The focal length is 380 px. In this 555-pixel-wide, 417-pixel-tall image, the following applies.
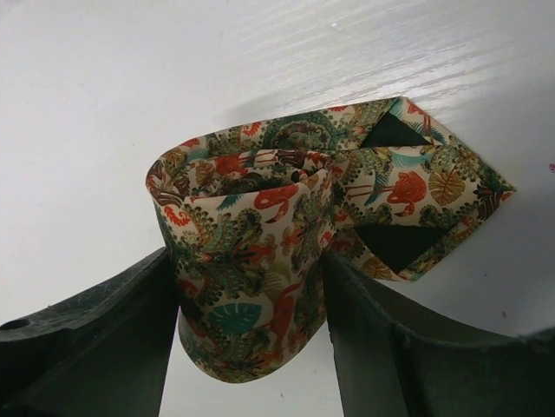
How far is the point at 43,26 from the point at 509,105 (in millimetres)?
275

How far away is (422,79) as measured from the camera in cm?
15.1

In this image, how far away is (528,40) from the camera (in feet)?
0.44

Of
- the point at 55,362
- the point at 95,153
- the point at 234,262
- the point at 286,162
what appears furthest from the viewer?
the point at 95,153

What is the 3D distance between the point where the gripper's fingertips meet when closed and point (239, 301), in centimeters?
3.2

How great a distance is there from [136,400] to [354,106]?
135 mm

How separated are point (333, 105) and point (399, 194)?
4.9cm

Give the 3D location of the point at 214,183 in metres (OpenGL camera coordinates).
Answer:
(-0.025, 0.010, -0.149)

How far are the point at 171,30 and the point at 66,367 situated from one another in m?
0.18

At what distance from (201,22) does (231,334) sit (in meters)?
0.15

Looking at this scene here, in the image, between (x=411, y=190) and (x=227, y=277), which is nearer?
(x=227, y=277)

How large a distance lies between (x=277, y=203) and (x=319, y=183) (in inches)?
0.75

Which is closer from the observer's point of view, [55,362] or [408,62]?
[55,362]

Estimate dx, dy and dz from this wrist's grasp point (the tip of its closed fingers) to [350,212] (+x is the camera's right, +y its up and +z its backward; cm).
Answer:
(4.3, 1.7, -1.7)

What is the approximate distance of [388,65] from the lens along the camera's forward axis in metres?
0.16

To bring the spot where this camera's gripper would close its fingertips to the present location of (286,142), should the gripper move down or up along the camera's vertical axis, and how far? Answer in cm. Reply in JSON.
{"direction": "up", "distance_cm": 4.8}

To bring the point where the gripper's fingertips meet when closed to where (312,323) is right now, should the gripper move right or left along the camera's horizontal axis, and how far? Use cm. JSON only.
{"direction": "right", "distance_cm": 2.4}

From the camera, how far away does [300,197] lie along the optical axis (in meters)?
0.12

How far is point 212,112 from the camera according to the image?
0.20 metres

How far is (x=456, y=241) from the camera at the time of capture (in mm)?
156

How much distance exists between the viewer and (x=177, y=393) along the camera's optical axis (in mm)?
264

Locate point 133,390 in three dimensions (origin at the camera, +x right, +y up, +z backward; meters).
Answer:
(-0.037, -0.047, -0.095)

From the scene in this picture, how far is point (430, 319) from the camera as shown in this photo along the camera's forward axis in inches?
3.17

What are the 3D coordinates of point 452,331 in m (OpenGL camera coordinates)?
(0.033, -0.023, -0.072)

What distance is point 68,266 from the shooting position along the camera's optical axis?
0.955 feet

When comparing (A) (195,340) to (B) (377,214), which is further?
(B) (377,214)

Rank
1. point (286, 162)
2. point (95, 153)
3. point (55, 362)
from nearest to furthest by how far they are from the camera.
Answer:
1. point (55, 362)
2. point (286, 162)
3. point (95, 153)
